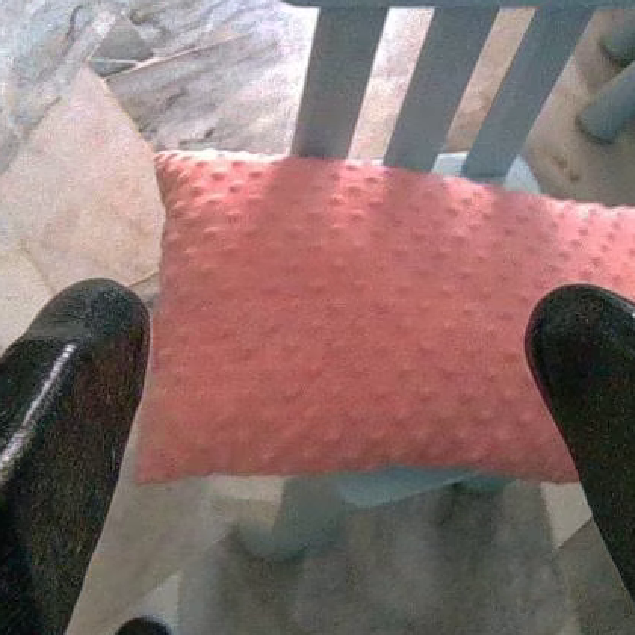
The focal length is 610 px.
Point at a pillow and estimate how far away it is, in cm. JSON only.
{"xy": [419, 322], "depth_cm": 39.1}
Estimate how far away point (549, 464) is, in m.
0.400
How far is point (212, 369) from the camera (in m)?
0.369
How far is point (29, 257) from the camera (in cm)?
75.4
